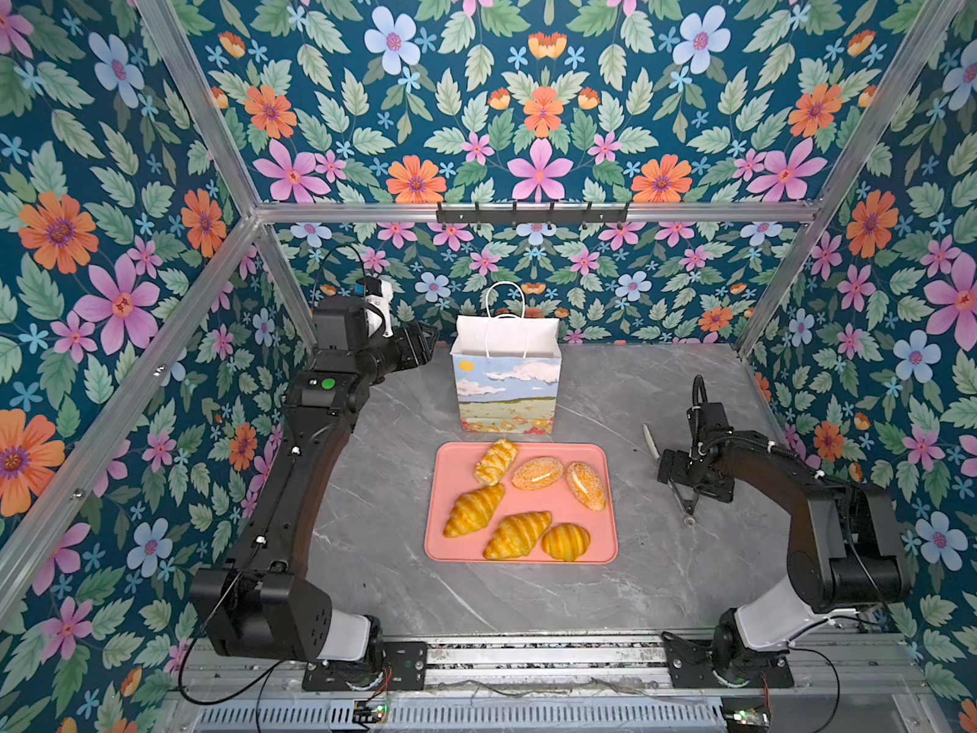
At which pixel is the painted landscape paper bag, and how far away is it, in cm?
(507, 362), 85.9 cm
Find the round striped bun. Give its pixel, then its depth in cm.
(566, 541), 84.6 cm
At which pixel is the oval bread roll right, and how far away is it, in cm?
(587, 487), 91.5 cm
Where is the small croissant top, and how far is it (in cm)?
(490, 469), 94.8 cm
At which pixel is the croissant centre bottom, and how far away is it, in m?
(515, 533), 0.855 m
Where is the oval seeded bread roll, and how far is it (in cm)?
(534, 473), 93.8 cm
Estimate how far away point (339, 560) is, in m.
0.879
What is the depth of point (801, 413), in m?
1.048
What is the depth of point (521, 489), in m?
0.943
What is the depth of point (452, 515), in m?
0.911
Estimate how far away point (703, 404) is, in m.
0.787
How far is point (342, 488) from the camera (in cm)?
97.8
